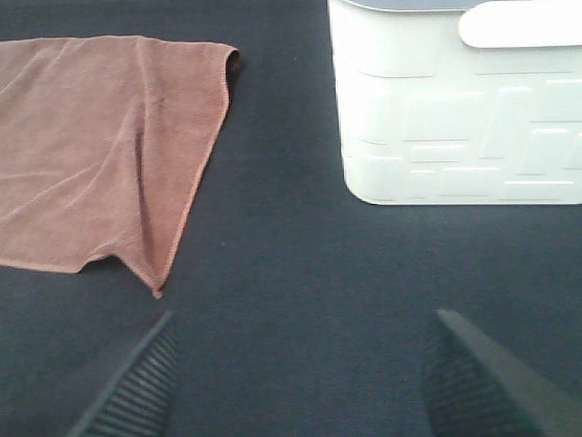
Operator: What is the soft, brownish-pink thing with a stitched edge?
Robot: It is a piece of cloth, such as a towel.
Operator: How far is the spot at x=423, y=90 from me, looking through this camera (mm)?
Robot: About 337 mm
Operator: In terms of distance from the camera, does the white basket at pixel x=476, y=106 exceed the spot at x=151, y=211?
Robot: No
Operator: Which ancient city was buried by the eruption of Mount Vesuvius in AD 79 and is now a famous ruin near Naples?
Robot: Pompeii was buried by that eruption.
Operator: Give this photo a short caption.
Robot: Cloth and bin on dark surface
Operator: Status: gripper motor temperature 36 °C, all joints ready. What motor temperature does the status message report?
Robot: 36 °C
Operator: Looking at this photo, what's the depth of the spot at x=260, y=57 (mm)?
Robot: About 595 mm
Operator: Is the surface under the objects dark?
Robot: Yes, it's dark.
